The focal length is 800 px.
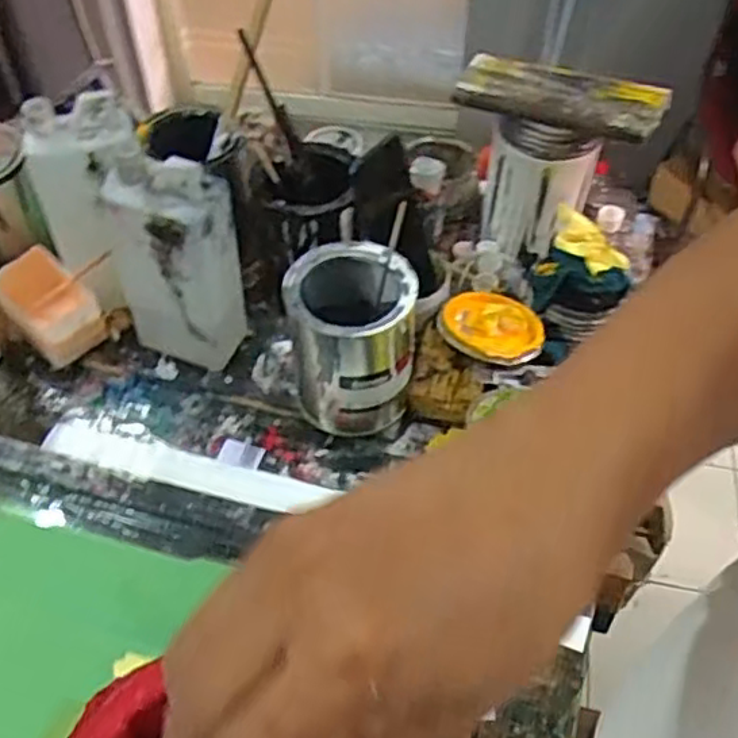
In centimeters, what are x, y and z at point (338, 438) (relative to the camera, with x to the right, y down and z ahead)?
(-2.9, 6.6, 75.5)

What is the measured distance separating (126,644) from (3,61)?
227.4 cm

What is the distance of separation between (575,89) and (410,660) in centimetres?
73.8

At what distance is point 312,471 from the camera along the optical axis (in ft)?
2.436

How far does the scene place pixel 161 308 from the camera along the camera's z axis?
0.754 meters

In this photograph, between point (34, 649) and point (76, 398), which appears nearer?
point (34, 649)

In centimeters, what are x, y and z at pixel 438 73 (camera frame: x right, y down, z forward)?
(23.9, -101.2, 281.0)

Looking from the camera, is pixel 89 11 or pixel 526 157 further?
pixel 89 11

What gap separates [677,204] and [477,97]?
1419mm

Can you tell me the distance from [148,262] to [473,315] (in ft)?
1.025

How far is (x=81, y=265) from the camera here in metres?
0.801

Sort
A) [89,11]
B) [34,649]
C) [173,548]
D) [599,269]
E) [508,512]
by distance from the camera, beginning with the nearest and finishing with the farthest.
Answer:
[508,512], [34,649], [173,548], [599,269], [89,11]

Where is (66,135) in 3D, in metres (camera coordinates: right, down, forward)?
(-0.268, -0.207, 0.724)

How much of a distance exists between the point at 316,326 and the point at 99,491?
0.794 ft

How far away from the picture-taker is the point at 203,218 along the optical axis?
2.173 ft

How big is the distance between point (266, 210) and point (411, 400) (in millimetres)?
220

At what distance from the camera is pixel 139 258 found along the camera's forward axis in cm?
71.0

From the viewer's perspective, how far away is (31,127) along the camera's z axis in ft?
2.367

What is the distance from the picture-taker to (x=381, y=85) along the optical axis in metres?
2.540

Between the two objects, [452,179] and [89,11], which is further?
[89,11]

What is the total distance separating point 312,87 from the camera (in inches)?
100.07

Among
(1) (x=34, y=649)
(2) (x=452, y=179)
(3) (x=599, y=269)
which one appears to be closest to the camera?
(1) (x=34, y=649)

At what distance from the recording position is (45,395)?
79.7 cm
